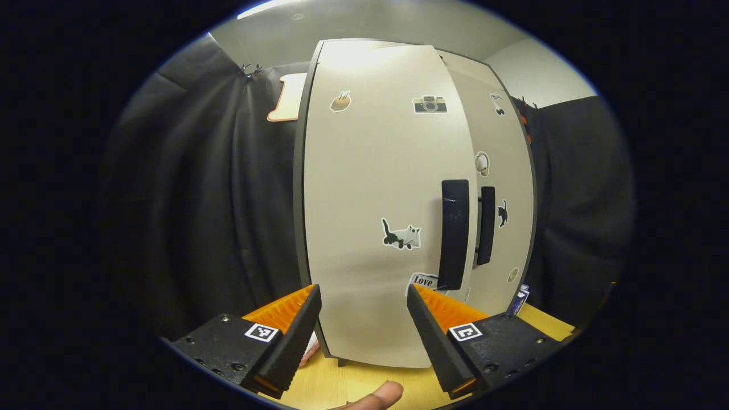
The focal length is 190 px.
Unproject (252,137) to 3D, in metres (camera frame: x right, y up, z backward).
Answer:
(-0.436, 0.315, -0.559)

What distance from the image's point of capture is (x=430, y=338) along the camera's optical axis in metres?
0.071

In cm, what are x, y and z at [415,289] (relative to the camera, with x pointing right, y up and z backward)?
(4.1, -7.3, -12.9)

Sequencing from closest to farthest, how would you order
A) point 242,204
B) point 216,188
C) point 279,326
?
1. point 279,326
2. point 216,188
3. point 242,204

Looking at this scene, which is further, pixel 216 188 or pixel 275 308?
pixel 216 188

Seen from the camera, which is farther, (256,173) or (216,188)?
(256,173)

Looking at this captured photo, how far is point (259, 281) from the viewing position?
1.914 feet

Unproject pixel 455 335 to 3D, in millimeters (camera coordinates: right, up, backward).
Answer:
(43, -67, -58)

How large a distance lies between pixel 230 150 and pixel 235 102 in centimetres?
26.2

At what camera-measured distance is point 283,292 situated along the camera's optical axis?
65.1 cm

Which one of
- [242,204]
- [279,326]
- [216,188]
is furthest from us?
[242,204]

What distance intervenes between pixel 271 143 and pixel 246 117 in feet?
0.698

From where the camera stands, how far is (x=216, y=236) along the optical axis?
0.445m

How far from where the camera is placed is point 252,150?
56.6 cm

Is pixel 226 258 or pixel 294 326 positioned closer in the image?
pixel 294 326

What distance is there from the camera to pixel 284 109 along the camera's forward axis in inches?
21.83

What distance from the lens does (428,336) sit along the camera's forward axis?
0.075 meters

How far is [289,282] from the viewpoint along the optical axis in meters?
0.643

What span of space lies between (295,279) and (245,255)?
0.225m

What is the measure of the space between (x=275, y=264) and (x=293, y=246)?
128 mm

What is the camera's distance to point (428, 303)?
0.107m

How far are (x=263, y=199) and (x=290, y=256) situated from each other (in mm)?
260

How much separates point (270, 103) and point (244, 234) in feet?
1.960
